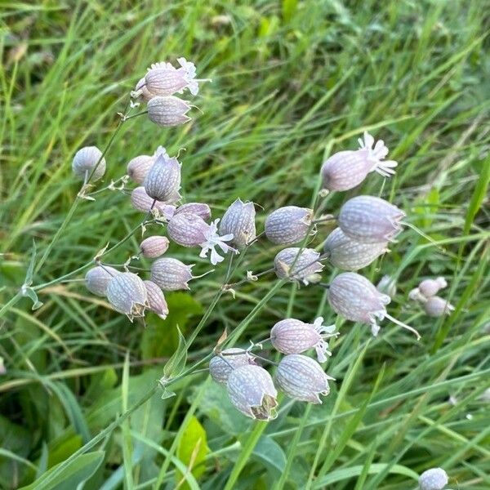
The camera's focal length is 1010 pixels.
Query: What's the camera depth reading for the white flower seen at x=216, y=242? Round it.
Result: 11 inches
